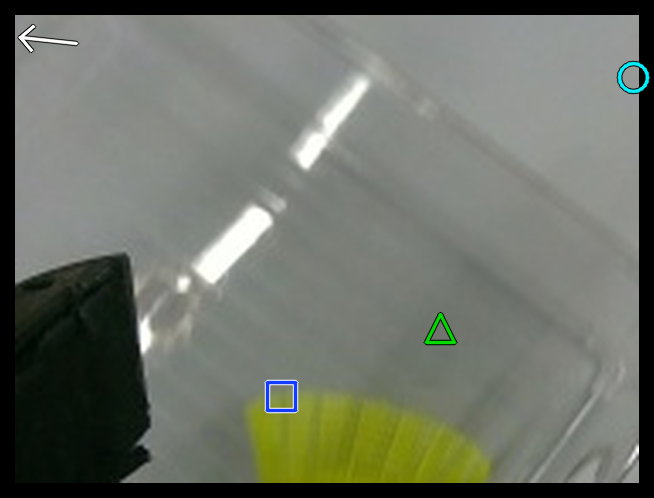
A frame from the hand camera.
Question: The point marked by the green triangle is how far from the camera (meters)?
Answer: 0.232 metres

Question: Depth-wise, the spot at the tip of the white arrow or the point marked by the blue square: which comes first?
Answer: the point marked by the blue square

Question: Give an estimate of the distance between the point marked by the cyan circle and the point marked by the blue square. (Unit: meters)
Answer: 0.159 metres

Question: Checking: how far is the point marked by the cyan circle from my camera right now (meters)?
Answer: 0.241 metres

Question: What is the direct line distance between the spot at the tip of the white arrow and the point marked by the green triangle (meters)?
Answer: 0.177 metres

